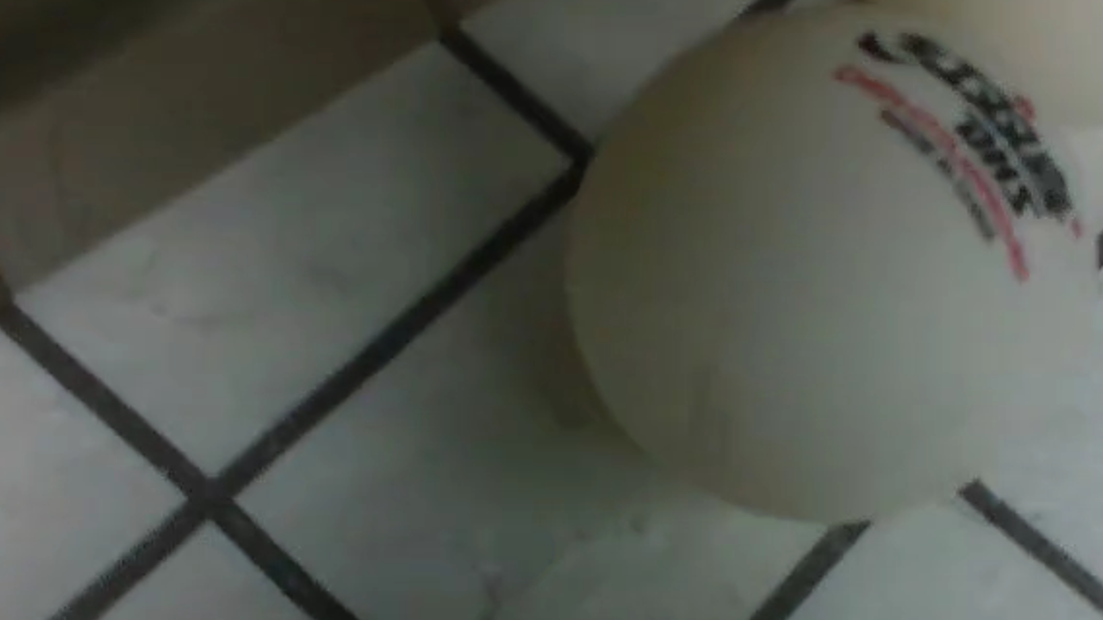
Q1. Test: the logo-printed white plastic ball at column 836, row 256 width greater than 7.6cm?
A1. No

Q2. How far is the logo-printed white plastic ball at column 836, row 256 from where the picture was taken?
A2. 12.1cm

